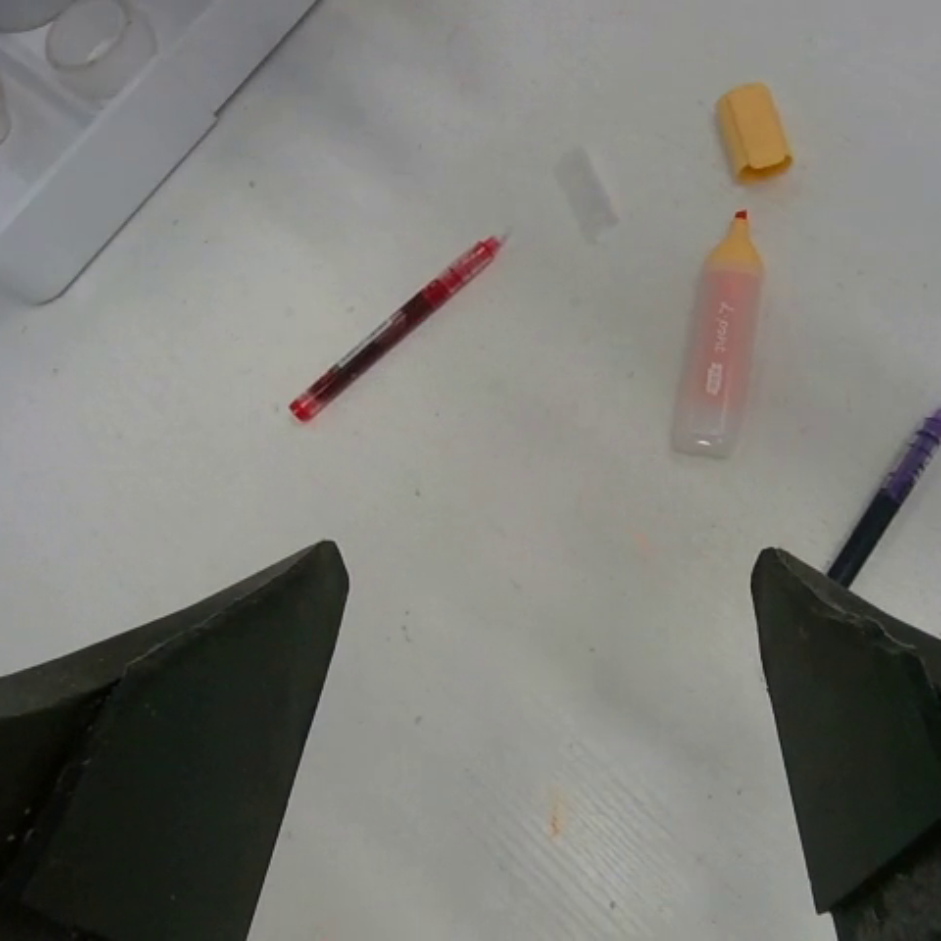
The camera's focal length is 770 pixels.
How far in the gripper's pointing direction does the purple pen seen at 896,487 lie beyond the fingertips (cm)? Tell me briefly.
Approximately 9.0 cm.
teleop check: sideways distance from claw to the translucent orange highlighter (cm)? Reply in plain English.
5.9 cm to the right to line up with the translucent orange highlighter.
How far does the white plastic tray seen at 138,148 sit from the gripper fingertips (cm)? Tell me briefly.
Approximately 34.8 cm.
How far left or right of the fingertips is the thin red pen seen at 398,332 (cm)? Tell me briefly.
About 7.3 cm to the left.
With respect to the gripper, is the purple pen seen at 896,487 located on the left or on the right? Tell me briefly.
From what I can see, right.
